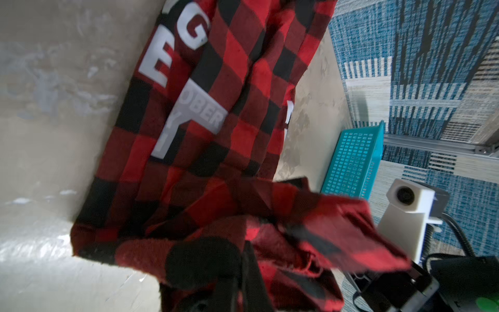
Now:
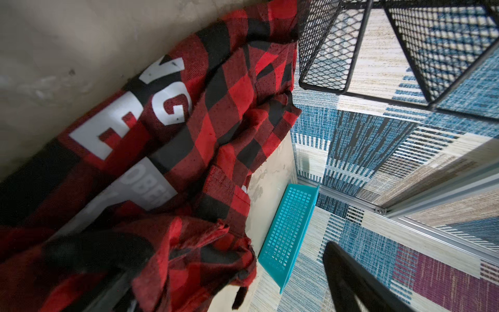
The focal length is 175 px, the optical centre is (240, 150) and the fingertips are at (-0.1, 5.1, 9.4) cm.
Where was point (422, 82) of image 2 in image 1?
out of view
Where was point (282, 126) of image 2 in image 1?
[318, 22]
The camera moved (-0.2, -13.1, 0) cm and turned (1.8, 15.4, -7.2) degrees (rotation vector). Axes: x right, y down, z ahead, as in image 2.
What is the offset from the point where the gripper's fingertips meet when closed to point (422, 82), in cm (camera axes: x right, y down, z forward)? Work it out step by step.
Match in image 1: out of view, so can't triangulate
Depth by eye ≈ 14.0 cm
Right of the camera ≈ 14.8 cm
Down from the camera ≈ -5.1 cm
Offset = (right, down, depth) − fingertips = (14.8, -5.1, 14.0) − (-0.1, 5.1, 9.4) = (14.9, -10.2, 4.6) cm
If I closed now, would that point be between the fingertips? no
